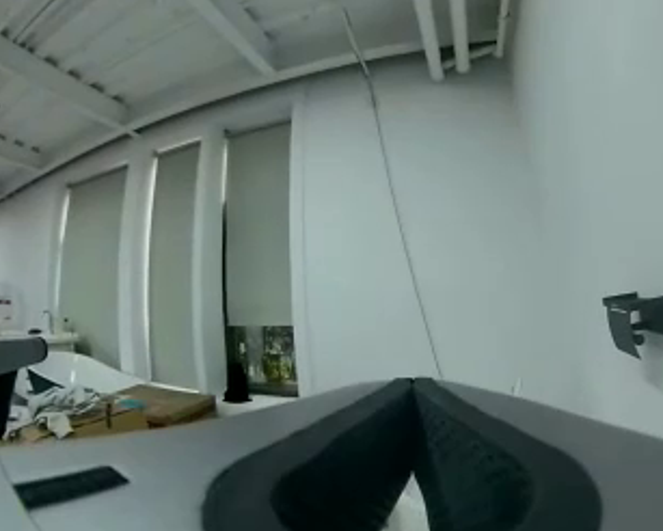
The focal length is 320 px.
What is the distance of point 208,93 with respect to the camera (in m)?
2.412

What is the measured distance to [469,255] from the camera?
1.733 metres

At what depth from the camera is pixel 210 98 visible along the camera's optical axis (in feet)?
8.125

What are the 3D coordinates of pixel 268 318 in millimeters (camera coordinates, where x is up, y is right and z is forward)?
(-402, -478, 2541)

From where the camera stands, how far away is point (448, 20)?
5.368 ft

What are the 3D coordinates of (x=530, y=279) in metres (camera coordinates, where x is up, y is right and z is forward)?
(-0.104, 1.074, 1.569)

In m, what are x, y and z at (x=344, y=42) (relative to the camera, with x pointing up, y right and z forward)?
(1.540, 0.024, 1.961)

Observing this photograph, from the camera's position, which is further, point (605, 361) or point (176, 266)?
point (176, 266)

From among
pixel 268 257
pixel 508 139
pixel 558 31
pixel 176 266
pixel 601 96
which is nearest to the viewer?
pixel 601 96

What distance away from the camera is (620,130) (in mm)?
560

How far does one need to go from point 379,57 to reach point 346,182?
36.62 inches

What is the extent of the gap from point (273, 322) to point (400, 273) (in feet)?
3.646

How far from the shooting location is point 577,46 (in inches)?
26.47

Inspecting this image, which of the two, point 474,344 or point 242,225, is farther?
point 242,225

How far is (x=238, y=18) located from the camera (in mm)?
1738

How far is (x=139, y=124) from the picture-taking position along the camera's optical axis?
280.7 cm

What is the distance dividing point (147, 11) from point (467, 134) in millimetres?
2276

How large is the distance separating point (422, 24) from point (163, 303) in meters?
2.950

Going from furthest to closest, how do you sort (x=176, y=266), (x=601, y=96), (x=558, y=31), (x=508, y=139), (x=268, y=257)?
(x=176, y=266) > (x=268, y=257) > (x=508, y=139) > (x=558, y=31) > (x=601, y=96)

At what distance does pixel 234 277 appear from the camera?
8.883 feet

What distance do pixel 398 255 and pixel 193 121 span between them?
2.256m

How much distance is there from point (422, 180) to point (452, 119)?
1.496ft

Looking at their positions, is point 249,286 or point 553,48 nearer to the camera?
point 553,48
